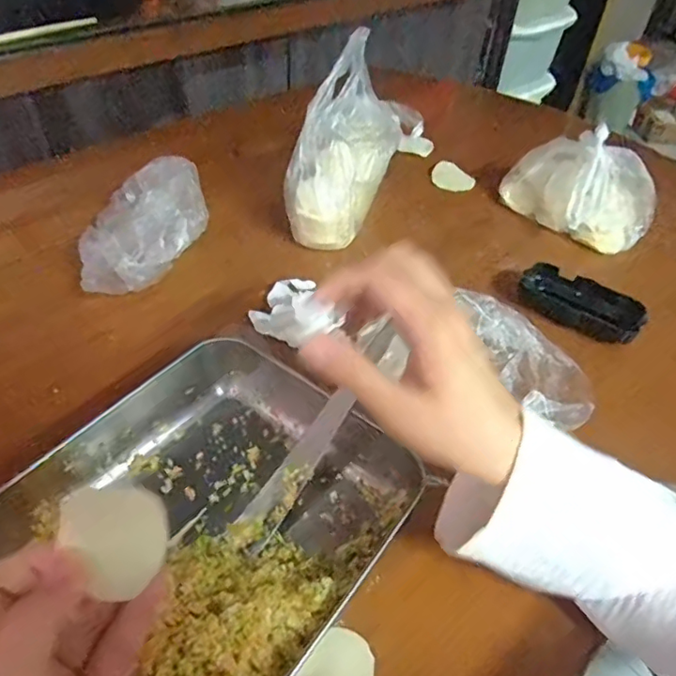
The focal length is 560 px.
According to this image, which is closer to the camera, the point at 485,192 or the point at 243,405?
the point at 243,405

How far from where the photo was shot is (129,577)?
0.23m

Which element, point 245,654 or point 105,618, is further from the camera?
point 245,654

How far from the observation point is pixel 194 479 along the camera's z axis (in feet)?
1.27

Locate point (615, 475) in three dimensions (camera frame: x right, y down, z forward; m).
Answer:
(0.161, 0.080, 0.324)

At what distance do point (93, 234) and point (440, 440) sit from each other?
1.302 feet

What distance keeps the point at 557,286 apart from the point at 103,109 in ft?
2.12

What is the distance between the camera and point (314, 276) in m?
0.55

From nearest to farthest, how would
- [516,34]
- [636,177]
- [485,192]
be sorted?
1. [636,177]
2. [485,192]
3. [516,34]

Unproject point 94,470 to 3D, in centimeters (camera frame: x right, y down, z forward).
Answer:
(-16.1, 8.8, 36.9)

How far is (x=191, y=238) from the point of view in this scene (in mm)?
520

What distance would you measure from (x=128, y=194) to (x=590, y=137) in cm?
49.2

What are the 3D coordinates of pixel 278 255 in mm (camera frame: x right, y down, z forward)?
(-61, -84, 573)

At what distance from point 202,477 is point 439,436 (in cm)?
18.7

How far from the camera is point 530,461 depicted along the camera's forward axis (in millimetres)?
317

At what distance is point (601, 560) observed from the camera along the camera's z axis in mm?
312

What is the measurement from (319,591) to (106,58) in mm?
772

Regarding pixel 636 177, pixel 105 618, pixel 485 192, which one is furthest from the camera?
pixel 485 192

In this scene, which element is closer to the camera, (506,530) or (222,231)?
(506,530)

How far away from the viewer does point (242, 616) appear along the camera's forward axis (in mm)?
281

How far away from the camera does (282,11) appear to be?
957 millimetres

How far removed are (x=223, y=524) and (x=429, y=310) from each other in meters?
0.20

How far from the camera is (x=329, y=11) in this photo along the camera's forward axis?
3.289 feet
